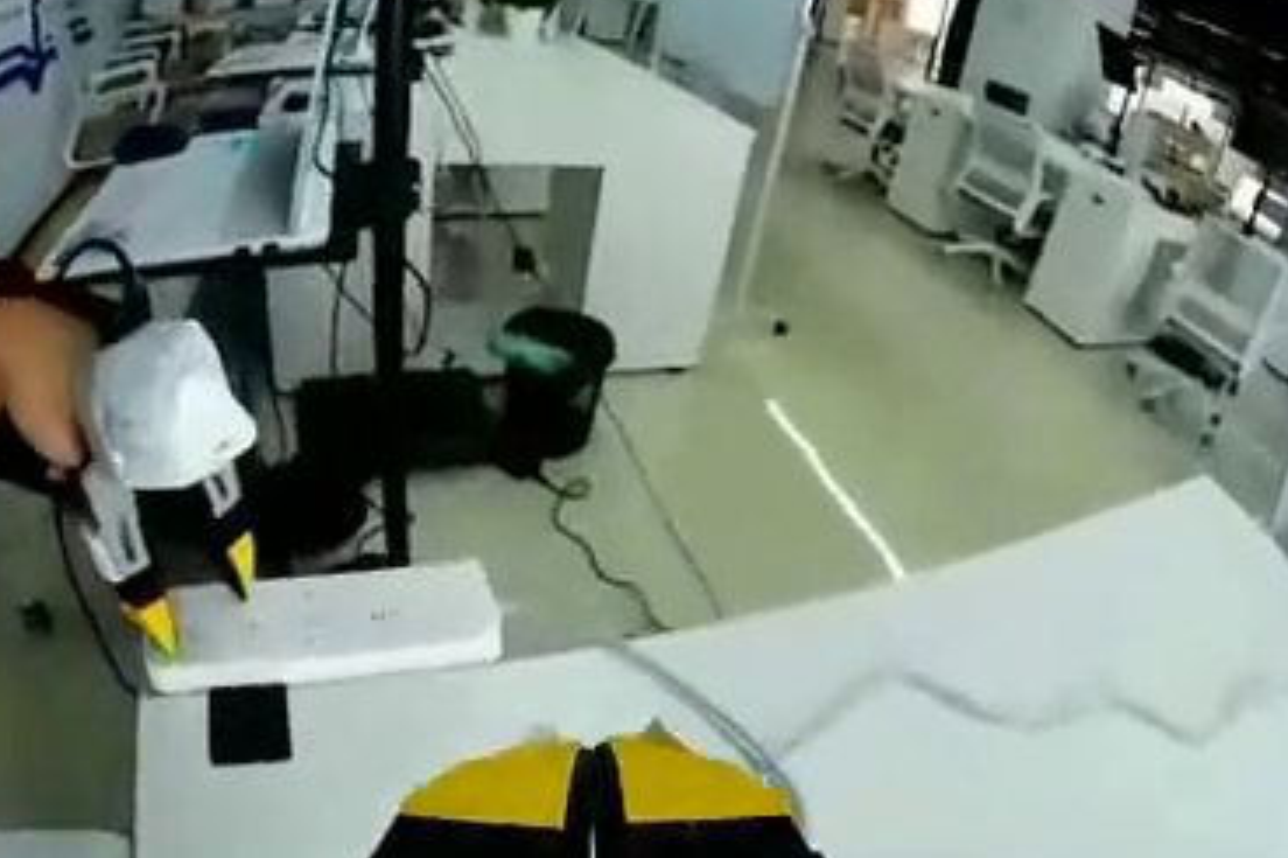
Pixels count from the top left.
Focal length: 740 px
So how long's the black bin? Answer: 35.3 cm
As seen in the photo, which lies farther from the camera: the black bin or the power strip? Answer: The black bin
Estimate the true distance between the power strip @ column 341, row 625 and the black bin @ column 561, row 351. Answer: 122.7 cm
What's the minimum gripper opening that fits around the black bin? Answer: 22.9 cm
